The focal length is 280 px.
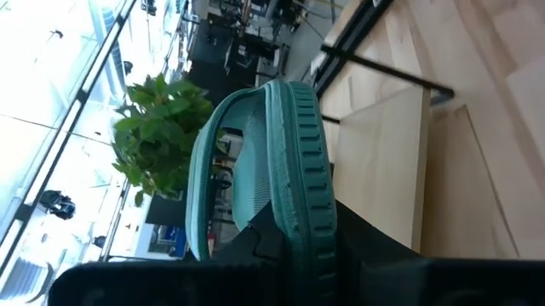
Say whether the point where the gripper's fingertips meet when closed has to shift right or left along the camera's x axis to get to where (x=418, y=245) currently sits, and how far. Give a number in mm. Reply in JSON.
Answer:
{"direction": "right", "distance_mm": 142}

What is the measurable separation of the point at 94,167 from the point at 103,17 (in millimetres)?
2021

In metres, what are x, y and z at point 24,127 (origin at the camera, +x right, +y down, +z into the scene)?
(-2.506, -0.278, 2.728)

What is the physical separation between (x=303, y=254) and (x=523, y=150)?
0.920 feet

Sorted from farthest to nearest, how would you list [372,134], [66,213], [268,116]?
[66,213] → [372,134] → [268,116]

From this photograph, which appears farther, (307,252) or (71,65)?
(71,65)

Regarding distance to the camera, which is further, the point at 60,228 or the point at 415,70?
the point at 60,228

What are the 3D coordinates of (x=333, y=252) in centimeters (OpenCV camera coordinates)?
(1.6, 2.6, 7.5)

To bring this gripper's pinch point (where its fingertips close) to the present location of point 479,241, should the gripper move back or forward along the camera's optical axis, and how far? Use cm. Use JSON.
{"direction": "forward", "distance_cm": 15.8}

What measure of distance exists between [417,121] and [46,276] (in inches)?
176.77

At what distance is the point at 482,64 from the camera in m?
0.303

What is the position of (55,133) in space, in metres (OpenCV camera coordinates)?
(-2.013, -0.209, 2.506)

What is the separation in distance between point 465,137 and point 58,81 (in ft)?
13.259

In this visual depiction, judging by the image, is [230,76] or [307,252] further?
[230,76]

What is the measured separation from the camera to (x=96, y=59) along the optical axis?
2.902 meters

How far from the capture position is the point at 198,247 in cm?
11.5

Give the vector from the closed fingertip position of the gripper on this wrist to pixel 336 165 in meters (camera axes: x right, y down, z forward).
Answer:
(0.099, -0.002, 0.377)

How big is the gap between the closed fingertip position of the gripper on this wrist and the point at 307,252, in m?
0.036

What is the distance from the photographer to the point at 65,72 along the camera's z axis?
324.8 centimetres

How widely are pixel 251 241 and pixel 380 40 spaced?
542 mm

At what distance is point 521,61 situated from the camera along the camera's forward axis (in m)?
0.264

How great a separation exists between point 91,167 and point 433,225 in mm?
4585

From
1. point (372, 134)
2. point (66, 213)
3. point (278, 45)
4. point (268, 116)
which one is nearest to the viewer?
point (268, 116)

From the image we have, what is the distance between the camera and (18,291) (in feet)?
9.897

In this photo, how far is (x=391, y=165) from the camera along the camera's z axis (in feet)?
1.138

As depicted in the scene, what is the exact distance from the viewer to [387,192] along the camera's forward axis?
1.124ft

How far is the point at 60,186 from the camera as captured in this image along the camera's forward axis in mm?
3568
